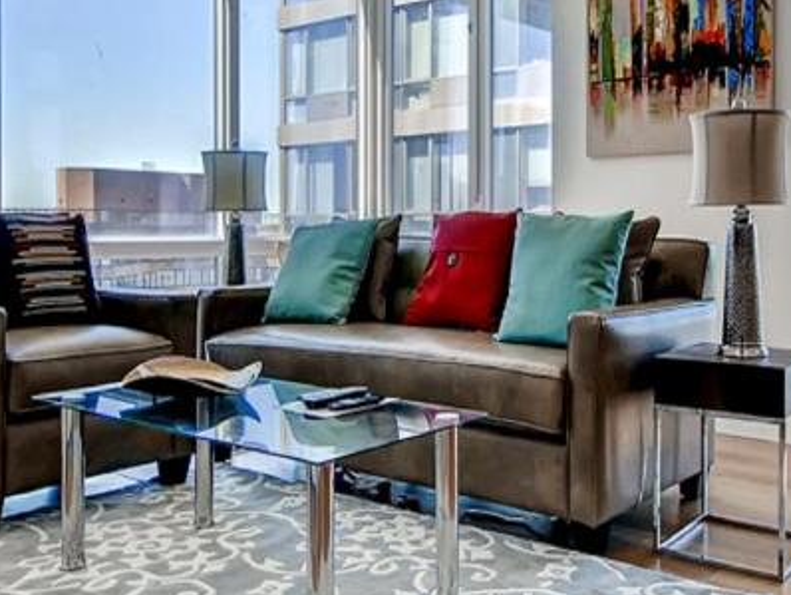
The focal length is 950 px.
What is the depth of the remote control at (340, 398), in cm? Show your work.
Edge pixels: (301, 406), (381, 396)
Physical span parallel to the image plane ≈ 20.5 cm
Span in the image = √((381 − 301)² + (406 − 396)²) = 81 px
Distance = focal length × physical span / span in the image = 950 × 20.5 / 81 = 240.4 cm
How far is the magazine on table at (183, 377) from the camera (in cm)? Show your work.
Edge pixels: (129, 370), (258, 378)
Physical span parallel to the image plane ≈ 34.3 cm
Span in the image = √((258 − 129)² + (378 − 370)²) = 129 px
Distance = focal length × physical span / span in the image = 950 × 34.3 / 129 = 252.6 cm
